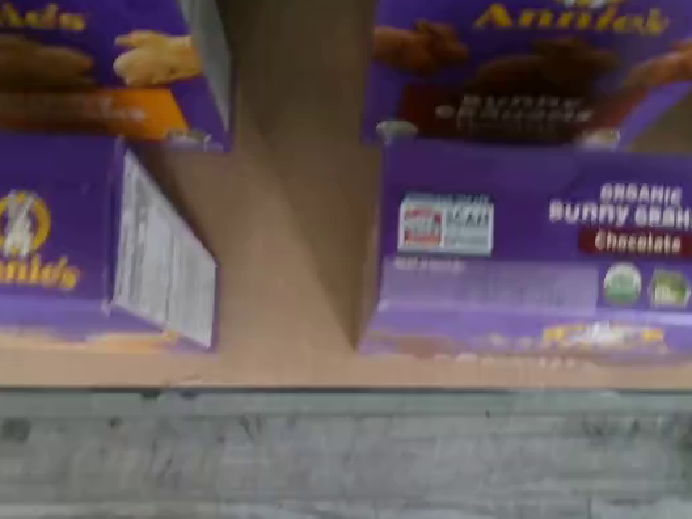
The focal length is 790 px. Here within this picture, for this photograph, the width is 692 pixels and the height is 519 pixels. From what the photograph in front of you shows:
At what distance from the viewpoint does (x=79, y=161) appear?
211 mm

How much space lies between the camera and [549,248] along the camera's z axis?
0.681 ft

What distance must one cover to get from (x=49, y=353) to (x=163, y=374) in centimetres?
5.7

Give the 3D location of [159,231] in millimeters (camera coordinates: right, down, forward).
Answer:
(-61, -9, 261)

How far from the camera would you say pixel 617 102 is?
0.354 meters

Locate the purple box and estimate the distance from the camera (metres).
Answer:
[548, 244], 0.208 metres

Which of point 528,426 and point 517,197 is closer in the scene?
point 517,197

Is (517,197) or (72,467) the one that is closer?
(517,197)

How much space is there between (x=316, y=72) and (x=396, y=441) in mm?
215

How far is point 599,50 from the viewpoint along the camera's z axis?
30.5 cm

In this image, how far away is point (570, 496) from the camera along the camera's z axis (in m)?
0.459

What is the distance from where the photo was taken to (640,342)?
9.66 inches

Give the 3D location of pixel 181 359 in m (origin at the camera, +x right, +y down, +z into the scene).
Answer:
(-0.084, 0.051, 0.400)

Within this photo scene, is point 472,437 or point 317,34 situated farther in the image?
point 472,437

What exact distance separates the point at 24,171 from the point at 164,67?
120 mm

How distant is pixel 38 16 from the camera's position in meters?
0.278

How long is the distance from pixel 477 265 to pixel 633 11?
129mm

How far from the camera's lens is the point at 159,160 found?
416 millimetres
